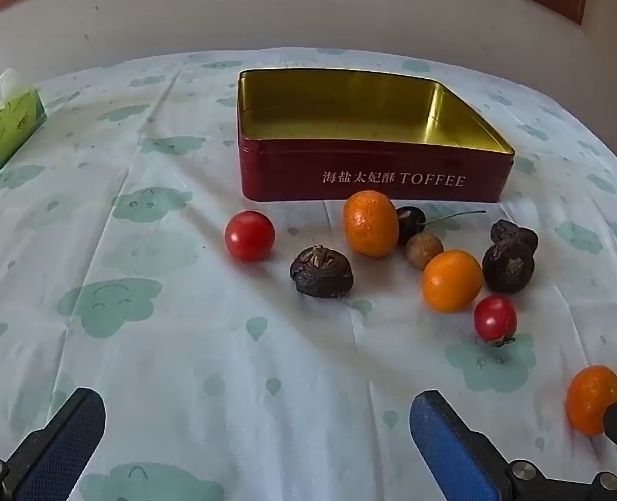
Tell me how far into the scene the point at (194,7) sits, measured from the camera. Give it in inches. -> 24.1 in
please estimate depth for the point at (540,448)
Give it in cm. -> 14.9 cm
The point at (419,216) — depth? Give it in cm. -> 24.0 cm
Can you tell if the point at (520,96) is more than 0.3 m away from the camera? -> yes
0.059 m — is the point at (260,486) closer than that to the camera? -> no
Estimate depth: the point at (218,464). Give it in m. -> 0.138 m
